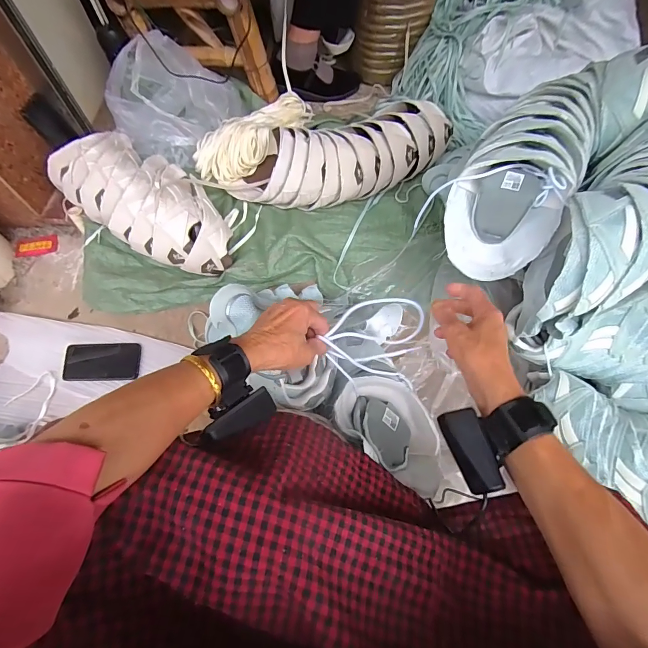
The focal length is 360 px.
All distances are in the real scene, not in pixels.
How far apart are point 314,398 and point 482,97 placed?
0.81 metres

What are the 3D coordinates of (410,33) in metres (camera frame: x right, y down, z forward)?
(0.207, -0.700, 0.877)

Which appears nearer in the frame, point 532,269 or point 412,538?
point 412,538

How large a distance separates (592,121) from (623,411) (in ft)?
1.44

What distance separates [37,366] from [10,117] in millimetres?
510

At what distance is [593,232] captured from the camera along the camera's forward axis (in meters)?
0.45

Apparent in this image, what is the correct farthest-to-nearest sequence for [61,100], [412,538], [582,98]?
[61,100]
[582,98]
[412,538]

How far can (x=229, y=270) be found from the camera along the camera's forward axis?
745 mm

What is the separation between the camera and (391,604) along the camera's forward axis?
0.941 feet

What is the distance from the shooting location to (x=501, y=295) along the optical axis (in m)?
0.70

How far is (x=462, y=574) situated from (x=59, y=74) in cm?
113.8

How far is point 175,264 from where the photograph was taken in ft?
2.35

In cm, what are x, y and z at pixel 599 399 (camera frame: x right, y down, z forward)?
(41.1, 11.2, 54.3)

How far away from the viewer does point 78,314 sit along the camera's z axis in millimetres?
782

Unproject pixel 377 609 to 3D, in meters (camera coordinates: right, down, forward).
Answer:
(0.041, 0.220, 0.280)

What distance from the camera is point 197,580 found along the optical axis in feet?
0.86

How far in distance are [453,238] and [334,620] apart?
508 millimetres

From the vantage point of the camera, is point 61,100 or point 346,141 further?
point 61,100

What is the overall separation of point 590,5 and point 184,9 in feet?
2.87

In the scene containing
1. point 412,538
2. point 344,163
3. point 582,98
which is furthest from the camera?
point 344,163

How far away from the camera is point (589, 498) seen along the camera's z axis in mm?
263

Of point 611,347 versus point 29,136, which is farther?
point 29,136

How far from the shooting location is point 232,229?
0.78m
